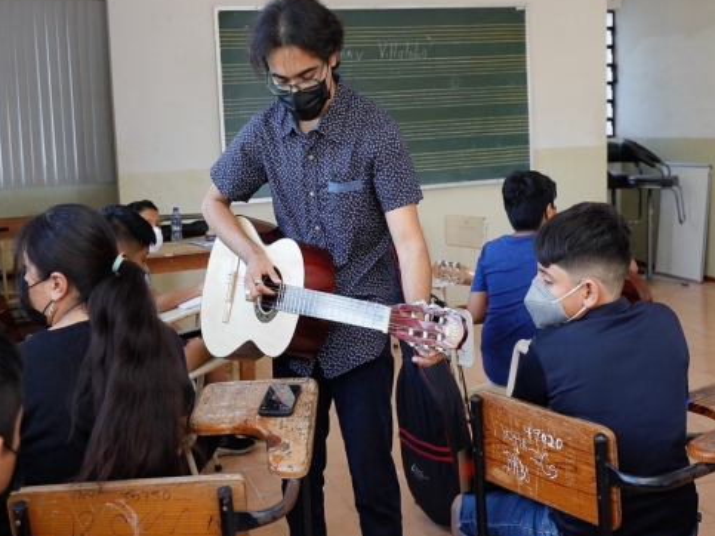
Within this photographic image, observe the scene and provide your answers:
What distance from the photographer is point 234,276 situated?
2.50m

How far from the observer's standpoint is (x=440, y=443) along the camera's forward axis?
2.89 m

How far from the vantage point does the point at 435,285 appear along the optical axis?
13.1 ft

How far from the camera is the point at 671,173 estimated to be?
7.30 meters

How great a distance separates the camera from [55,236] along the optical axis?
1.78 m

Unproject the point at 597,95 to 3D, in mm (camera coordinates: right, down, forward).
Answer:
(1634, -1176, 6274)

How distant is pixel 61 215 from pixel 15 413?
75cm

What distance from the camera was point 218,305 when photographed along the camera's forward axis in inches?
99.5

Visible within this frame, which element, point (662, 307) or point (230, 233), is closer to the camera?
point (662, 307)

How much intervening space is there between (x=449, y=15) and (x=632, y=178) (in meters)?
2.21

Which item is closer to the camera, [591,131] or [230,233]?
[230,233]

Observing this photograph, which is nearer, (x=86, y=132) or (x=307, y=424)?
(x=307, y=424)

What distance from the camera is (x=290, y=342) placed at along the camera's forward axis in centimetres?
216

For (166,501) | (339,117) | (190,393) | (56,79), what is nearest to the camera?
(166,501)

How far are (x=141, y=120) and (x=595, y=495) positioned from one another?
166 inches

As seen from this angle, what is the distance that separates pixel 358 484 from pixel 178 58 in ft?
12.3

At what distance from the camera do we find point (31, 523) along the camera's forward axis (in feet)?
4.72

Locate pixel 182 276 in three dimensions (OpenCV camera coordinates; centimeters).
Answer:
(-108, 5, 562)

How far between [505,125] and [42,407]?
4921mm

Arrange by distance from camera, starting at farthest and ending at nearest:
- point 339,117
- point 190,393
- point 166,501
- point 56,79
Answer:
1. point 56,79
2. point 339,117
3. point 190,393
4. point 166,501

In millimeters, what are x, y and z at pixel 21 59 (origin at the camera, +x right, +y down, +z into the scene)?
(-2276, -1408, 6146)

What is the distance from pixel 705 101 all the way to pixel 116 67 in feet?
14.4

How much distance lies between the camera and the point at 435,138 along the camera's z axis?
19.5ft
